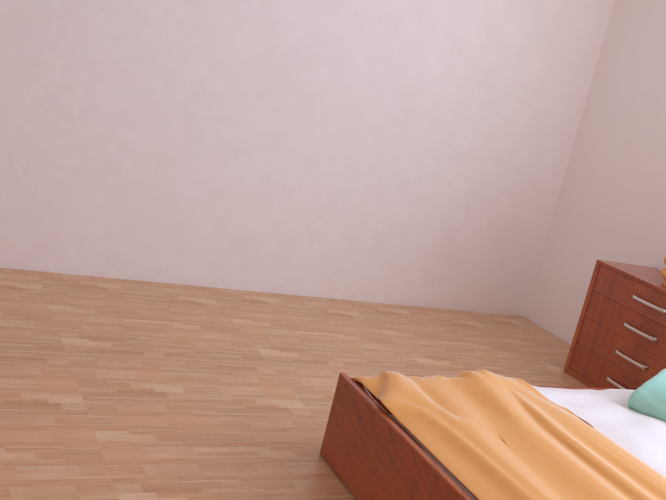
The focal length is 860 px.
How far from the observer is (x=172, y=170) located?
420cm

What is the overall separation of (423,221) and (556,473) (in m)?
2.65

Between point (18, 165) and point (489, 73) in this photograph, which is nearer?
point (18, 165)

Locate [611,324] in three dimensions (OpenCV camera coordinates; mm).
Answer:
(1383, 370, 4196)

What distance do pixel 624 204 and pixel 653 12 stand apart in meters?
1.09

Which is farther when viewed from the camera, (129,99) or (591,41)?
(591,41)

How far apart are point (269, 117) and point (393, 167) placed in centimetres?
79

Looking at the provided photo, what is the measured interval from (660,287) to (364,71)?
6.03ft

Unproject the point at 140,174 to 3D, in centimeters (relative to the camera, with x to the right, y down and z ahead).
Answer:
(-92, -36, 415)

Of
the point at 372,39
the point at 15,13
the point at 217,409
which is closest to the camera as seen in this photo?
the point at 217,409

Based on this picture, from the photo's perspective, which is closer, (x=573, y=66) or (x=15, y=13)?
(x=15, y=13)

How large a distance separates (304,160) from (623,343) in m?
1.85

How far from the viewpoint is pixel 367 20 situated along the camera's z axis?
4.39m

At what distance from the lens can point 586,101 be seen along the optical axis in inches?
201

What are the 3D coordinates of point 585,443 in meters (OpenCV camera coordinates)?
(0.78, 0.60, 2.61)

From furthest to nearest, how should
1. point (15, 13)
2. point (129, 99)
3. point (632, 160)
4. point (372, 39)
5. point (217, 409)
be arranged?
point (632, 160) → point (372, 39) → point (129, 99) → point (15, 13) → point (217, 409)

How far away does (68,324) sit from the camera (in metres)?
3.52

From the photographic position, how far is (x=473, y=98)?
4.78 m

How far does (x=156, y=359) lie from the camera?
11.1ft

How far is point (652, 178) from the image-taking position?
4579 mm

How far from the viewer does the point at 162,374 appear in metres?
3.25

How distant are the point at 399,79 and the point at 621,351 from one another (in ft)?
5.93

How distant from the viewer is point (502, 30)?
473 centimetres
